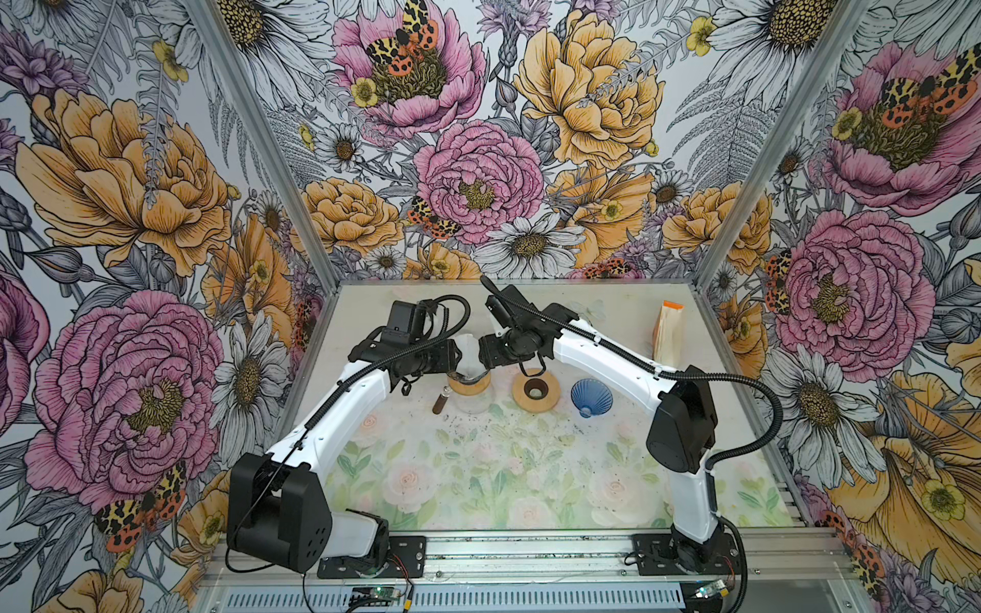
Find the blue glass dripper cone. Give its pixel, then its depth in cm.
(589, 403), 95.0 cm
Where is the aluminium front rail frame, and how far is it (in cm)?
(832, 564), 75.1 cm
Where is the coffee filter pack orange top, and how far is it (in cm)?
(666, 339), 100.3 cm
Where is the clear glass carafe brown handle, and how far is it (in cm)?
(468, 399), 96.6 cm
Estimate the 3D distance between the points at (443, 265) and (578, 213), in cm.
44.5
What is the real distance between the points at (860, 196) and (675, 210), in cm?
40.8
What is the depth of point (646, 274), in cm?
127.8
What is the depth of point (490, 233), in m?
1.144
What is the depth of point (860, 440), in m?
0.735
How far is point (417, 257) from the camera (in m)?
1.213
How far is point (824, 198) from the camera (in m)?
0.813
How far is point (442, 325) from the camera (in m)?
0.711
